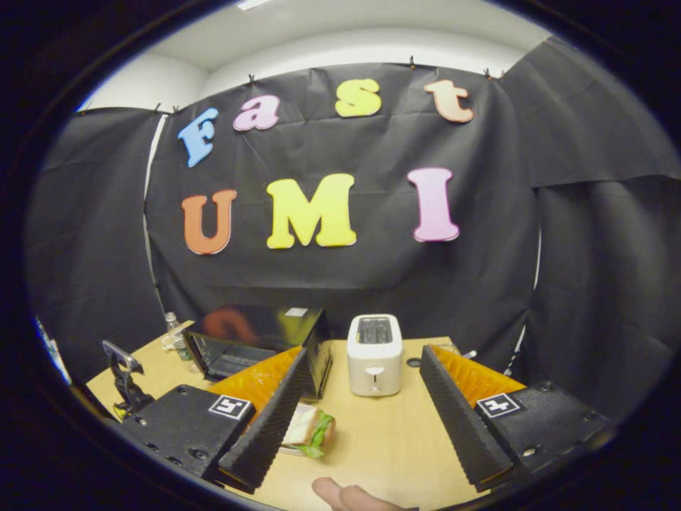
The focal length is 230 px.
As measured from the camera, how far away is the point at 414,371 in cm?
55.7

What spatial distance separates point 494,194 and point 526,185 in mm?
175

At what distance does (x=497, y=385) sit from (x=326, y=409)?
488 millimetres

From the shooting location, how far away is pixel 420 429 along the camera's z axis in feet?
1.051

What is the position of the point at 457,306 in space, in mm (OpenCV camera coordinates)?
(447, 221, 778)

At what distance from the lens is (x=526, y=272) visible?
689 millimetres

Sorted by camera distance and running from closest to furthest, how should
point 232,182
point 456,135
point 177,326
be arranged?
1. point 177,326
2. point 456,135
3. point 232,182

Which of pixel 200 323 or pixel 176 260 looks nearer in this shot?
pixel 200 323

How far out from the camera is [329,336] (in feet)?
2.136

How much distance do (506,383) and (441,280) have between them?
0.768m

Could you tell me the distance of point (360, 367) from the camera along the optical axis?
1.458 feet

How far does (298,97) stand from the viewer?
0.781 m

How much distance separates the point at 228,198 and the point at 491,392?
1030 millimetres

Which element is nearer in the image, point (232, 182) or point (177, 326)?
point (177, 326)

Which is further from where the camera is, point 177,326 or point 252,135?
point 252,135

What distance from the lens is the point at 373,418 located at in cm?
37.6

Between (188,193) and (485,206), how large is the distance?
1.292 m

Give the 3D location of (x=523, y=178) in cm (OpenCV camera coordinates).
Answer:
(72.7, -36.3, 65.1)

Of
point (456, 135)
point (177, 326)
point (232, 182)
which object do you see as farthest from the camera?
point (232, 182)

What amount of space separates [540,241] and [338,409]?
38.14 inches

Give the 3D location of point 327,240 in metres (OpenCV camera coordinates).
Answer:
(-0.049, -0.061, 0.840)

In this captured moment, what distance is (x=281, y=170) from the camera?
83.1 cm

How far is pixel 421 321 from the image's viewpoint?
0.808m
